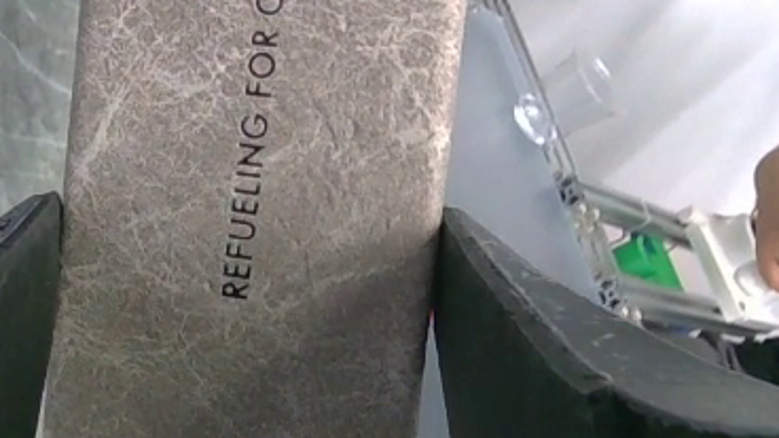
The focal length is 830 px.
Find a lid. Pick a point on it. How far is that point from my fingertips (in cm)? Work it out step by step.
Where the fingertips would meet: pixel (254, 222), depth ≈ 14.9 cm
Lid: pixel (272, 98), depth ≈ 13.4 cm
Ahead = object depth - fingertip depth = 13.4 - 14.9 = -1.5 cm
Right of the fingertips ≈ 0.3 cm
Down from the fingertips ≈ -2.2 cm
Total distance = √(ahead² + right² + down²) = √((-1.5)² + 0.3² + (-2.2)²) = 2.7 cm
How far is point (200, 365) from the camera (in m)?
0.135
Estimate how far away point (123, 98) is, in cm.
13.6
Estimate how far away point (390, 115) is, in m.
0.131
